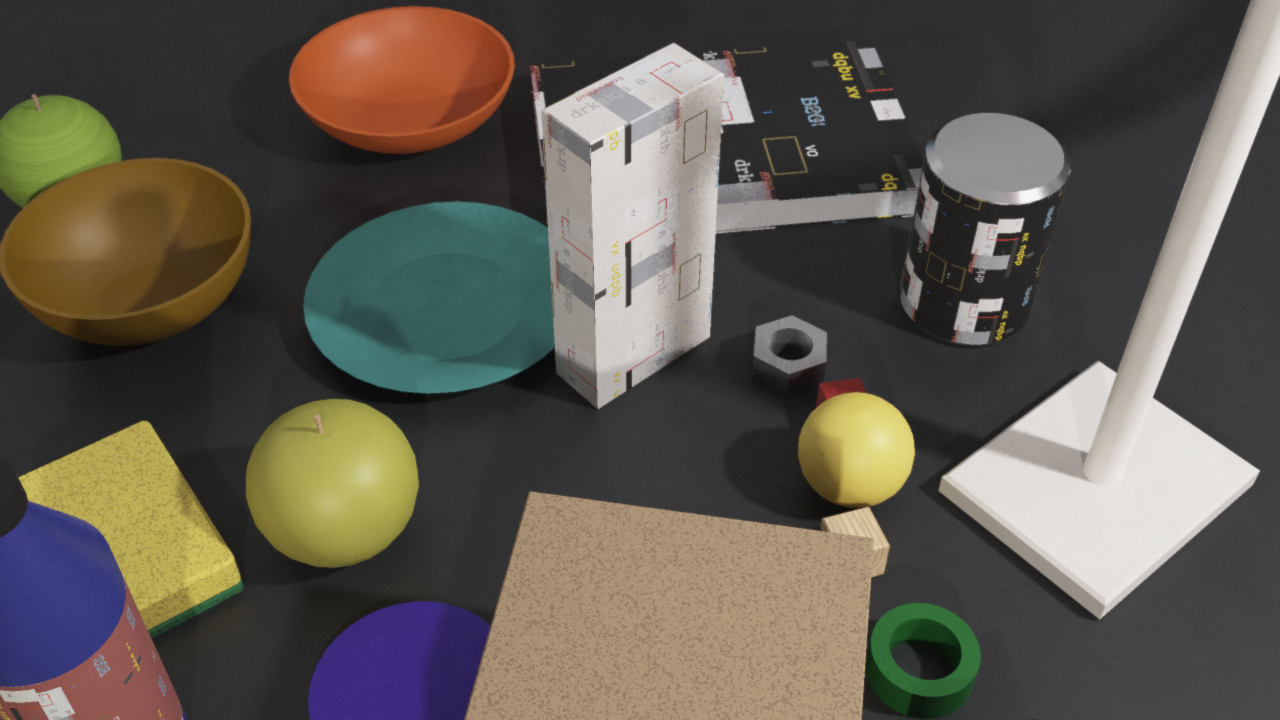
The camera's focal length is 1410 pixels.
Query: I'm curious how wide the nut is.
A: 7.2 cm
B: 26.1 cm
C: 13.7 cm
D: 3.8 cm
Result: D
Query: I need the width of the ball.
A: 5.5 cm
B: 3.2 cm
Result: A
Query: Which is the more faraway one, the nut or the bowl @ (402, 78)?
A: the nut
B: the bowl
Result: B
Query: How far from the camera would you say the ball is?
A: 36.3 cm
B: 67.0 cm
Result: B
